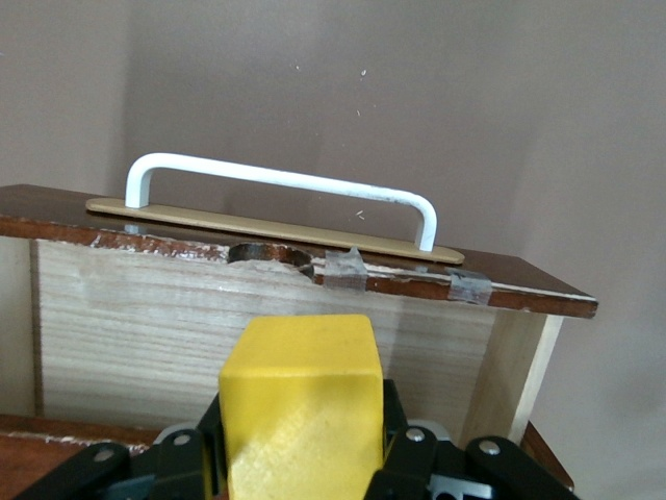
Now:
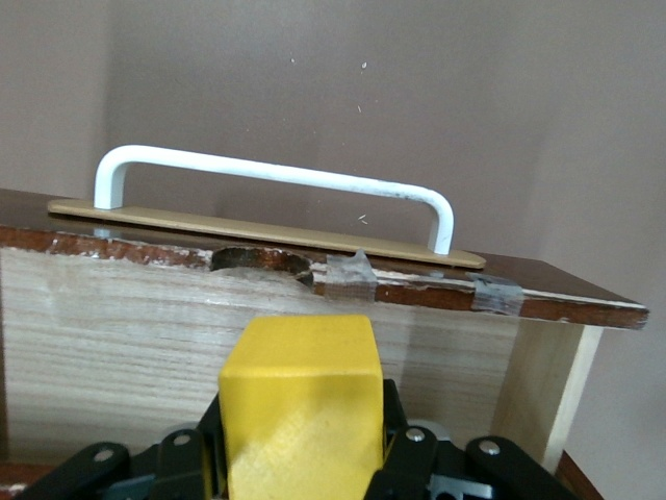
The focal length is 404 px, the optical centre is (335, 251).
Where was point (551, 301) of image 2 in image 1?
[515, 293]
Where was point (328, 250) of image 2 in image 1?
[327, 246]
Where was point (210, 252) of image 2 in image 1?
[227, 247]
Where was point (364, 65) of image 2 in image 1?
[364, 72]
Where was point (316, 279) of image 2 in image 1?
[316, 271]
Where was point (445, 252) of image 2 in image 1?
[429, 249]
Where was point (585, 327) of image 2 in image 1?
[548, 316]
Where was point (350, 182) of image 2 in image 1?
[346, 188]
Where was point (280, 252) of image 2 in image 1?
[286, 248]
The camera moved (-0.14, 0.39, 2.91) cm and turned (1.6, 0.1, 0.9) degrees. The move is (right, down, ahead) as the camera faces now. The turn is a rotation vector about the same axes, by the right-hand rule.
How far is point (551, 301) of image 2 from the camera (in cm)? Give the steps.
Match in image 1: (515, 293)
Lens distortion: small
Corrected for the turn = (515, 293) rotated by (-1.6, -0.1, -0.9) degrees = (515, 302)
Disparity in x = 515 - 551 = -36 px
Pixels from centre = 515 - 335 = 180 px
Depth = (focal length · move right - pixels from centre · move ahead) / disparity = (404 · (-0.14) - 180 · 2.91) / (-36) = (-56.56 - 523.8) / (-36) = -580.36 / (-36) = 16.1 cm
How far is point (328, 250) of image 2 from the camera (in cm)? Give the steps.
Match in image 1: (327, 246)
Lens distortion: small
Corrected for the turn = (327, 246) rotated by (-1.6, -0.1, -0.9) degrees = (326, 257)
Disparity in y = 257 - 250 = 7 px, too small to triangulate
Depth ≈ 18.2 cm
